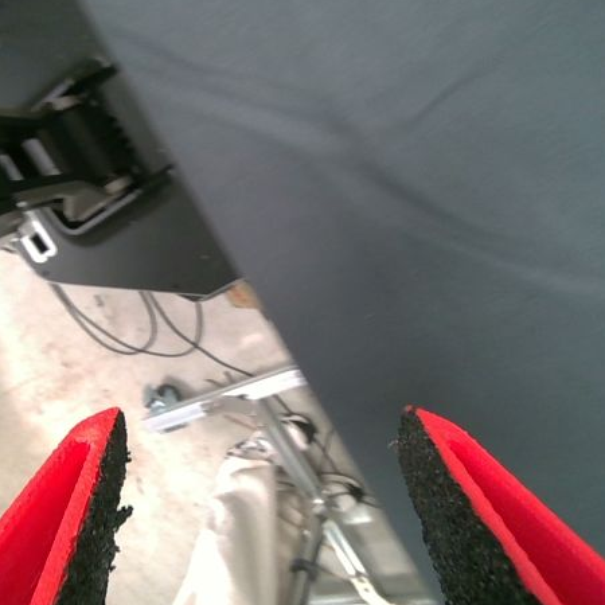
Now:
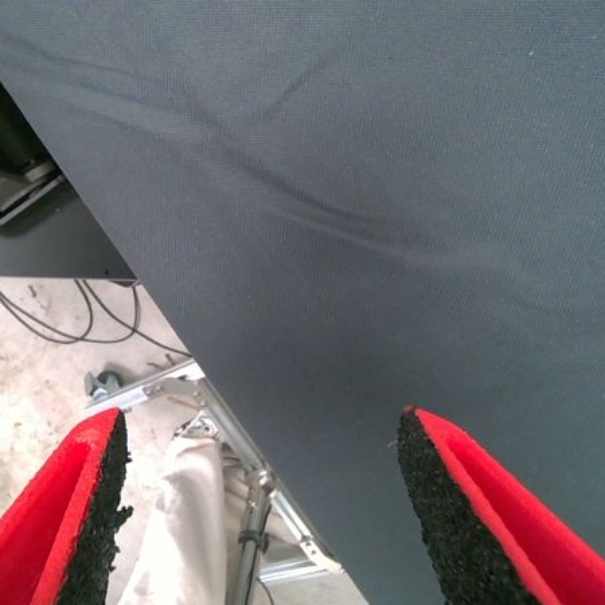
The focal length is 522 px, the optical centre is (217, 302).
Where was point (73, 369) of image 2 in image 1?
[132, 379]
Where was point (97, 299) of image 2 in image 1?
[161, 312]
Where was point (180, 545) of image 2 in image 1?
[231, 567]
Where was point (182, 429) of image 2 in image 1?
[236, 448]
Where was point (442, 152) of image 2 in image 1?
[604, 170]
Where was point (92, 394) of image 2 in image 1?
[149, 406]
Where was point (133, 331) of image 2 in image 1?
[194, 346]
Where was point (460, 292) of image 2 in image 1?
out of view
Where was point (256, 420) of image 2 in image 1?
[362, 444]
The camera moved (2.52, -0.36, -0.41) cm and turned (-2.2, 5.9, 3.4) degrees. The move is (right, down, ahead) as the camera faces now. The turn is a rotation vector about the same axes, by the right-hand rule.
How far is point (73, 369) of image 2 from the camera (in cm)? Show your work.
Match in image 1: (132, 379)
Lens distortion: small
With the camera's turn undone = (132, 379) rotated by (2.2, -5.9, -3.4) degrees = (81, 367)
Disparity in x = 81 - 73 = 8 px, too small to triangulate
Estimated depth ≈ 146.0 cm
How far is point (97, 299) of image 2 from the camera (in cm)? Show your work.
Match in image 1: (161, 312)
Lens distortion: small
With the camera's turn undone = (161, 312) rotated by (2.2, -5.9, -3.4) degrees = (106, 297)
Disparity in x = 106 - 97 = 9 px, too small to triangulate
Estimated depth ≈ 133.7 cm
